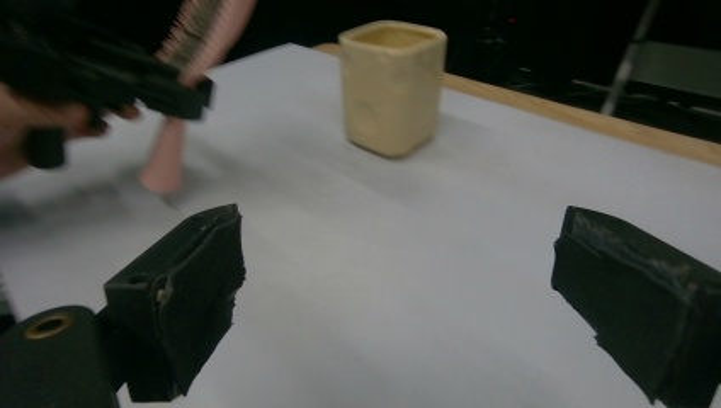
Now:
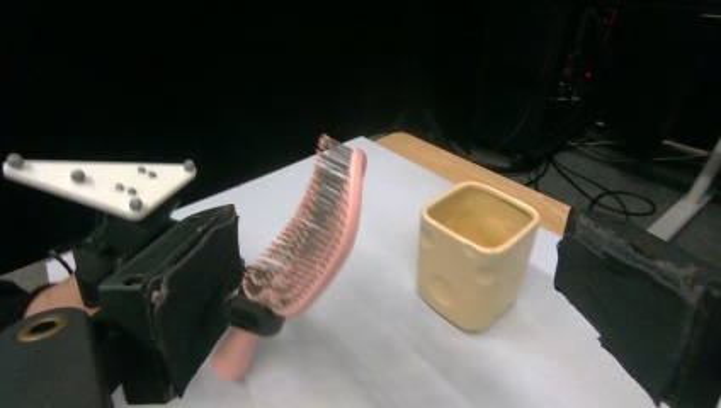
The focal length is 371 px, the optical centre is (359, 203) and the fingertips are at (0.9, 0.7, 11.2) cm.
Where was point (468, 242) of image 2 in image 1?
[381, 48]
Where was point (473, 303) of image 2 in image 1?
[392, 118]
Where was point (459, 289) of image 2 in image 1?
[380, 108]
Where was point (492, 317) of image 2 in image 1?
[412, 143]
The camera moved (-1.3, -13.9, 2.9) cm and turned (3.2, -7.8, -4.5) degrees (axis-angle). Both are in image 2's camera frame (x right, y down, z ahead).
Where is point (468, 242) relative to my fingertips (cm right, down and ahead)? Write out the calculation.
In image 1: (381, 48)
Lens distortion: small
Corrected for the turn = (381, 48) rotated by (-3.2, 7.8, 4.5) degrees = (443, 73)
Parallax in y = 73 - 242 = -169 px
Pixels from centre = 73 - 203 = -130 px
Depth = (focal length * move down - pixels from centre * move ahead) / parallax = (371 * (-13.9) - (-130) * 2.9) / (-169) = (-5156.9 - (-377)) / (-169) = -4779.9 / (-169) = 28.3 cm
Right of the camera = (x - centre x) * depth / focal length = (468 - 359) * 28.3 / 371 = 8.3 cm
Down from the camera = (y - centre y) * depth / focal length = (242 - 203) * 28.3 / 371 = 3.0 cm
From the fingertips = (right, down, depth) - fingertips = (8.3, 3.0, 28.3) - (0.9, 0.7, 11.2) = (7.4, 2.3, 17.1) cm
Between the fingers? no
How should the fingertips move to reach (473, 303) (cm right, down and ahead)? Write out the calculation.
In image 1: (392, 118)
Lens distortion: small
Corrected for the turn = (392, 118) rotated by (-3.2, 7.8, 4.5) degrees = (449, 143)
Parallax in y = 143 - 303 = -160 px
Pixels from centre = 143 - 203 = -60 px
Depth = (focal length * move down - pixels from centre * move ahead) / parallax = (371 * (-13.9) - (-60) * 2.9) / (-160) = (-5156.9 - (-174)) / (-160) = -4982.9 / (-160) = 31.1 cm
Right of the camera = (x - centre x) * depth / focal length = (473 - 359) * 31.1 / 371 = 9.6 cm
Down from the camera = (y - centre y) * depth / focal length = (303 - 203) * 31.1 / 371 = 8.4 cm
From the fingertips = (right, down, depth) - fingertips = (9.6, 8.4, 31.1) - (0.9, 0.7, 11.2) = (8.7, 7.7, 19.9) cm
Between the fingers? no
